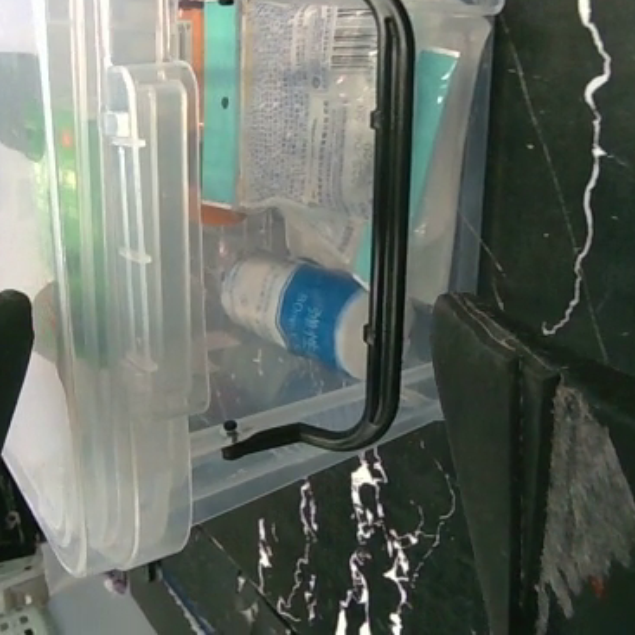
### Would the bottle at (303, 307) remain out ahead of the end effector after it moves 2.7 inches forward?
no

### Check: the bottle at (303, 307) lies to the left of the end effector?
no

